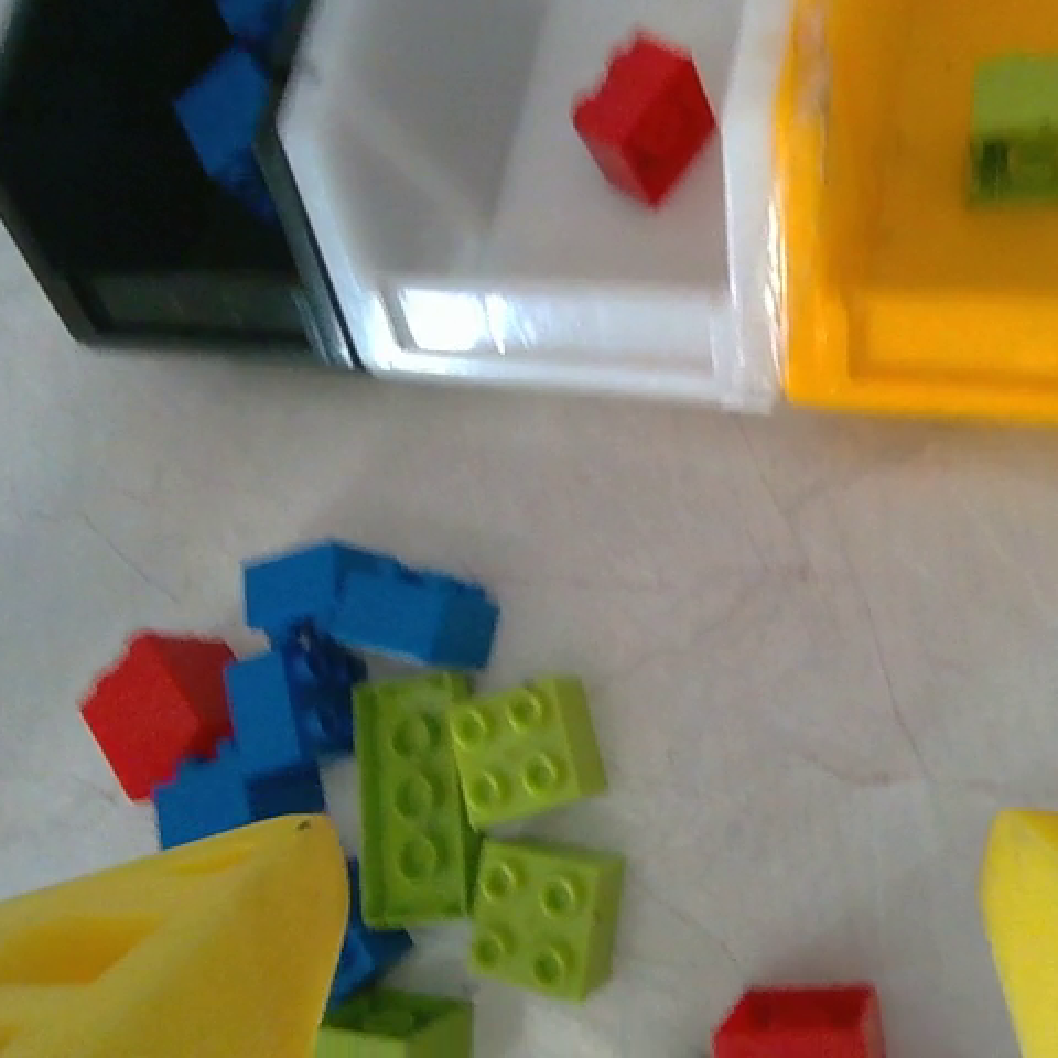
1. How wide does the red lego at pixel x=644, y=111 measure? Tell me briefly.
roughly 36 mm
2. depth of the white container at pixel x=525, y=309
Tell me briefly.
Looks like 222 mm.
3. Camera-to-lime green lego at pixel x=1048, y=122 range? Answer in a sentence.
The depth is 192 mm.
4. At what distance from the camera does the orange-yellow container at pixel x=1056, y=353 appear? Tell me briefly.
182 mm.
